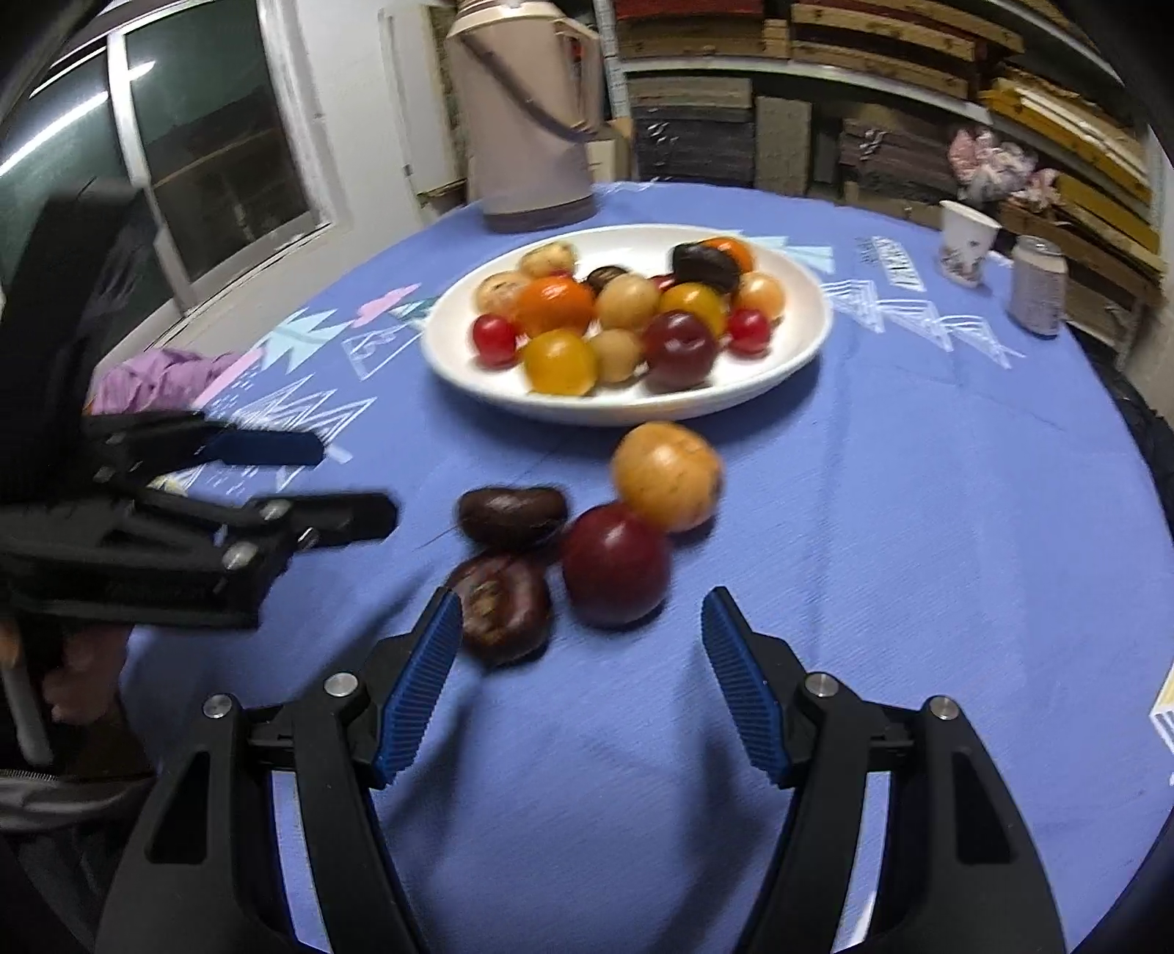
The dark fruit at 617,561 is fixed in place. Closer to the camera or farther from it: which way does the plate at 642,249 have to go to reach it?
closer

Given the dark fruit at 617,561, is the plate at 642,249 down or up from it in the picture?
up

Is the dark fruit at 617,561 too broad to fit between fingers with a 0.02 m opening?
yep

